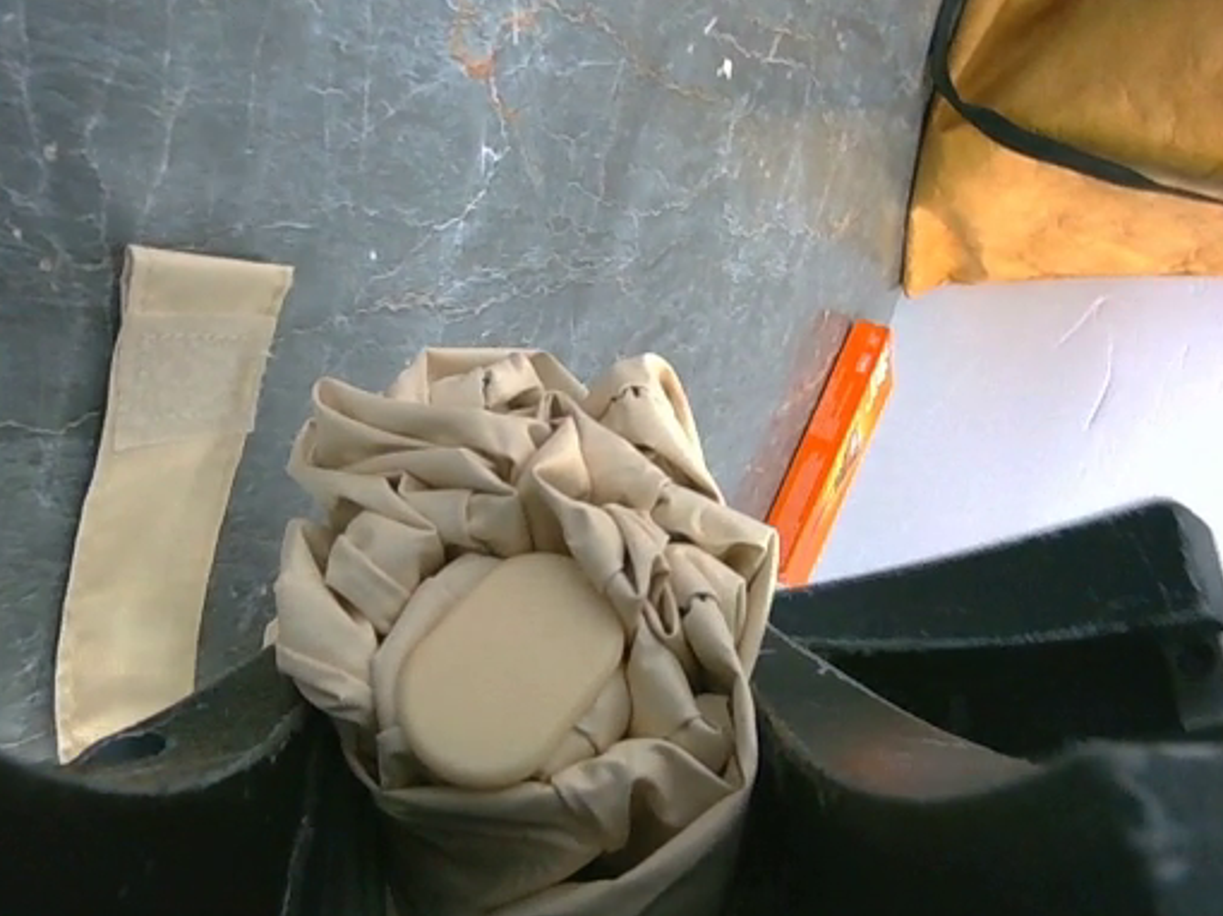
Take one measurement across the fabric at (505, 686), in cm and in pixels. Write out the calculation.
True span ≈ 4.4 cm
Edge pixels: (294, 676), (749, 698)
Span in the image = √((749 − 294)² + (698 − 676)²) = 456 px
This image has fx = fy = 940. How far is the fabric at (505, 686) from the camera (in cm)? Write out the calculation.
Distance = focal length × true span ÷ span in the image = 940 × 4.4 ÷ 456 = 9.1 cm
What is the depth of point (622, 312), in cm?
29.4
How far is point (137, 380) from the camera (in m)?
0.145
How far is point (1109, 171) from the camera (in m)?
0.525
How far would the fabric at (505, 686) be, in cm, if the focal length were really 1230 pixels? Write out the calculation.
Distance = focal length × true span ÷ span in the image = 1230 × 4.4 ÷ 456 = 11.9 cm
